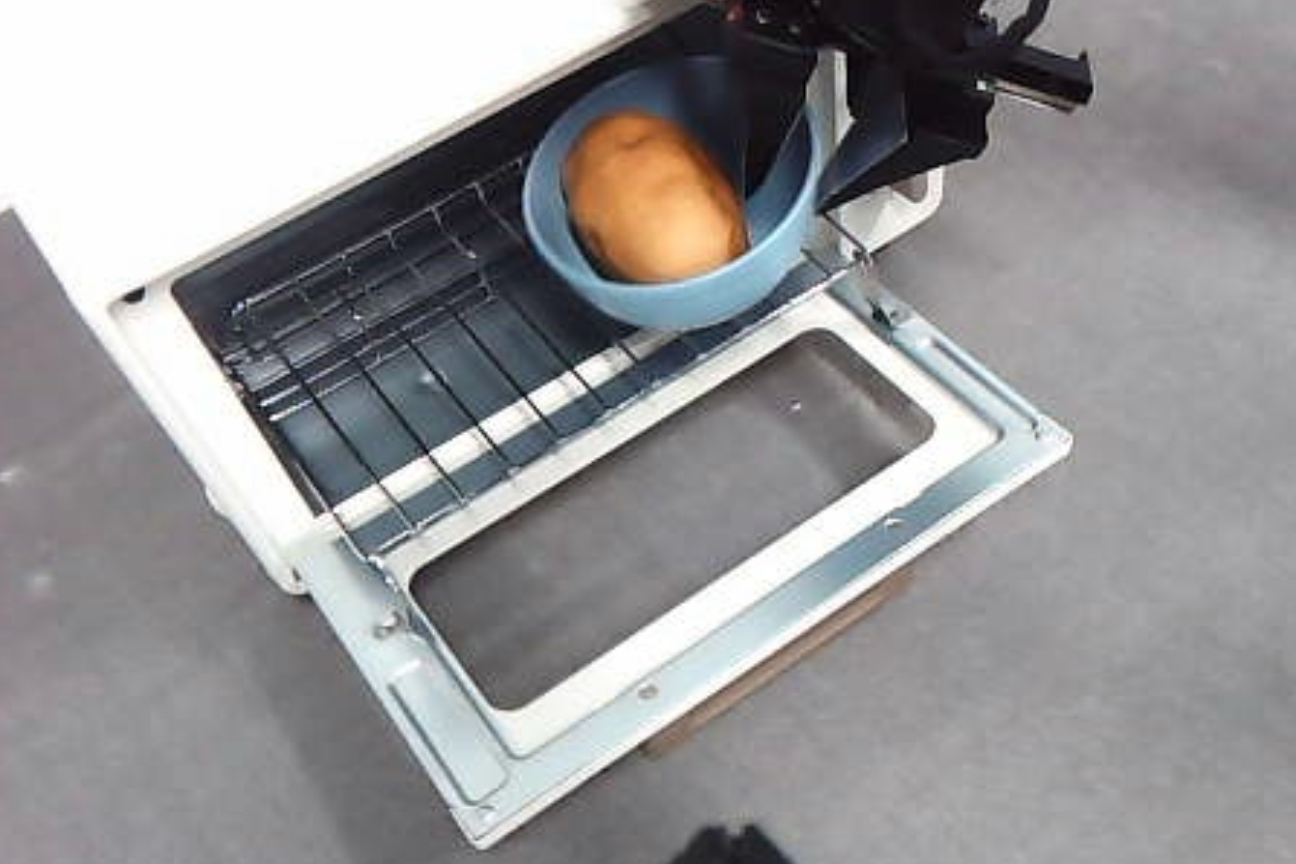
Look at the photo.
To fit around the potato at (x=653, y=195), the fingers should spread 6.7 centimetres.
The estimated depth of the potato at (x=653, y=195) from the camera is 52.2 centimetres.
